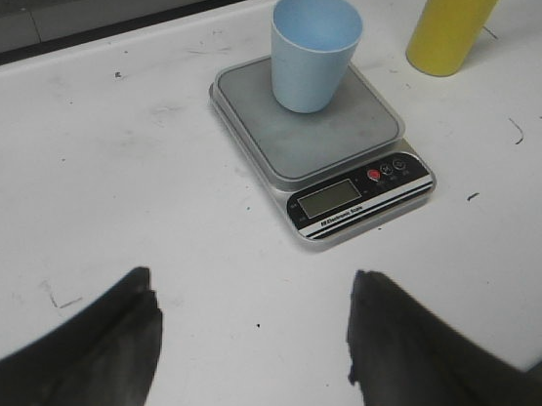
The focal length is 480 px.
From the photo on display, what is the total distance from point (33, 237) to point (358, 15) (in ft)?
1.05

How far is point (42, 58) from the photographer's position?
49.9 cm

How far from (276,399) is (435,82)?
1.247 ft

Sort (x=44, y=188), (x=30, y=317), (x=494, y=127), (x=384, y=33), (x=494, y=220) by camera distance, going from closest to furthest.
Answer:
(x=30, y=317) → (x=44, y=188) → (x=494, y=220) → (x=494, y=127) → (x=384, y=33)

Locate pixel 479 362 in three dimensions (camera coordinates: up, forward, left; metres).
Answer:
(-0.026, 0.079, -0.033)

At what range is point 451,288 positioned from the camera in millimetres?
405

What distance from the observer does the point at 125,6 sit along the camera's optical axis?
51.8cm

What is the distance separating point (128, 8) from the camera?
523 millimetres

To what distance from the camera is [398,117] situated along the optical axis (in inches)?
17.86

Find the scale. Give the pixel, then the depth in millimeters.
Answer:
[324,146], 426 millimeters

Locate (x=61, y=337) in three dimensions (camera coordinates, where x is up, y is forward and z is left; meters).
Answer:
(-0.023, 0.083, 0.036)

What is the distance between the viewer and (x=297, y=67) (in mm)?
386

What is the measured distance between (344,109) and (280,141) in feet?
0.24

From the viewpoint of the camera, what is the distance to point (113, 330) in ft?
0.29

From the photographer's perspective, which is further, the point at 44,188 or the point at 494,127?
the point at 494,127

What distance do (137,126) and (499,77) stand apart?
0.41 m

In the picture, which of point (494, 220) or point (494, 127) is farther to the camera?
point (494, 127)

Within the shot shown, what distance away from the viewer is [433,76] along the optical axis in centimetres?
54.2
